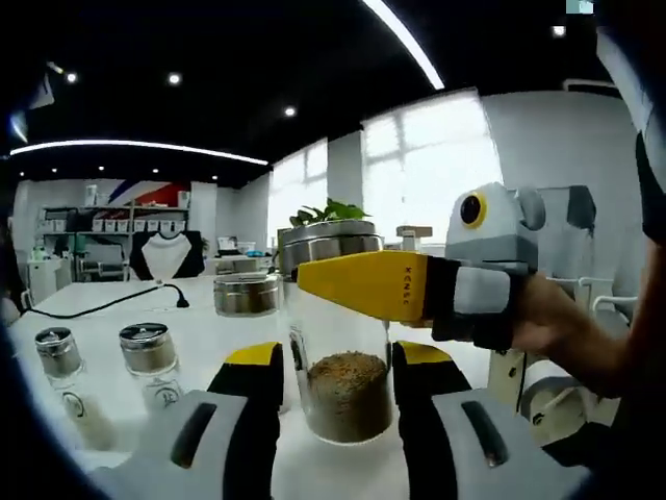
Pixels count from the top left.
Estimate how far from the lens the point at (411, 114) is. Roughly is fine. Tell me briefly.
About 2.3 m.
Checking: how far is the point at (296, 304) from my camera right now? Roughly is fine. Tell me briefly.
It's about 0.1 m away.
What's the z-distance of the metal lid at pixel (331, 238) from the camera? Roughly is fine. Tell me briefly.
It's roughly 0.1 m from the lens.
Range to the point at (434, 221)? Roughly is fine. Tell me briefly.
Close to 2.2 m.
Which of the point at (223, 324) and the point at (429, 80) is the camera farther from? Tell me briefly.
Farther: the point at (429, 80)
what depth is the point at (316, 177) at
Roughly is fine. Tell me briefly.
Its depth is about 3.4 m.
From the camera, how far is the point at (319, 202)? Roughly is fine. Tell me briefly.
Its depth is about 3.4 m.
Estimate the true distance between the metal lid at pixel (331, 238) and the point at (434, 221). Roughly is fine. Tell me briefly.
The distance is about 2.4 m.
